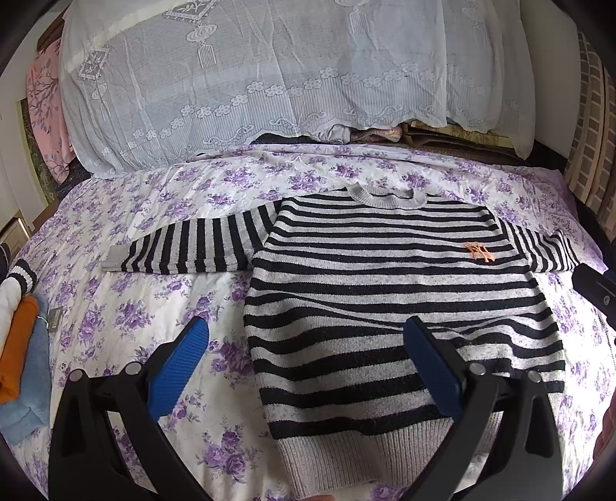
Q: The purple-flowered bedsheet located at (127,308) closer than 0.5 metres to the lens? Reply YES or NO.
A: YES
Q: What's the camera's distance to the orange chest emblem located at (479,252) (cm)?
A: The z-distance from the camera to the orange chest emblem located at (479,252) is 29.0 centimetres.
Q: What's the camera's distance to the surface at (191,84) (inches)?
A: From the lens, the surface at (191,84) is about 20.6 inches away.
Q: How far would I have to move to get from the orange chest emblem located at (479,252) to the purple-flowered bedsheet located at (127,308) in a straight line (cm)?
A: In the real scene, the orange chest emblem located at (479,252) and the purple-flowered bedsheet located at (127,308) are separated by 50.5 centimetres, point to point.
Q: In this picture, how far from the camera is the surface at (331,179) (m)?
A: The distance between the lens and the surface at (331,179) is 0.478 metres.
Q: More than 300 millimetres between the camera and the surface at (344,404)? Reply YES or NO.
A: NO
